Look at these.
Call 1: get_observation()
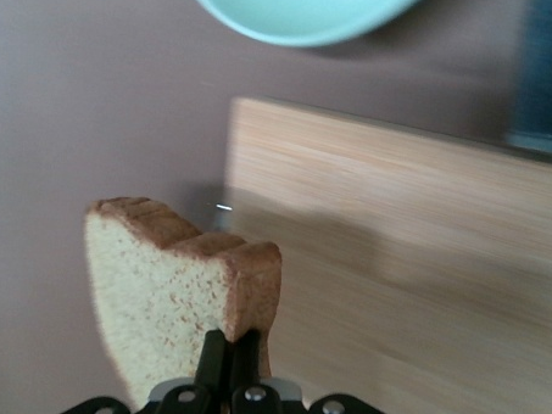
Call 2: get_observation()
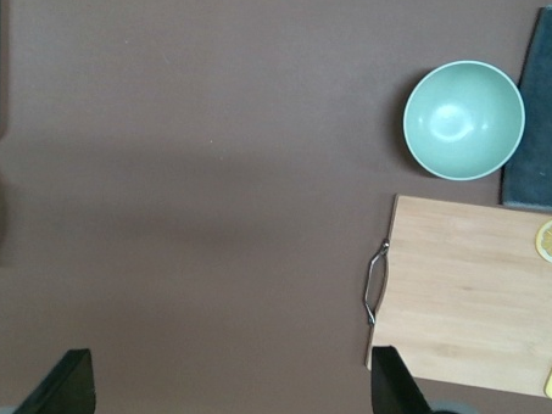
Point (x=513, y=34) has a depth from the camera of 55.4 centimeters.
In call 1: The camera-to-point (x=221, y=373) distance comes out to 13.6 centimeters.
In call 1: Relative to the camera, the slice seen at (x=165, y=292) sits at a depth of 18.2 centimeters.
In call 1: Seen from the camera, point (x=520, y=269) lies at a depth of 19.2 centimeters.
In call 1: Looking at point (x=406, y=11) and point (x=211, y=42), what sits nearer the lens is point (x=406, y=11).
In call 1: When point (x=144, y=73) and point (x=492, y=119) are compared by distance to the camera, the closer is point (x=492, y=119).
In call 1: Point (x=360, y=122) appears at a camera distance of 21.5 centimeters.
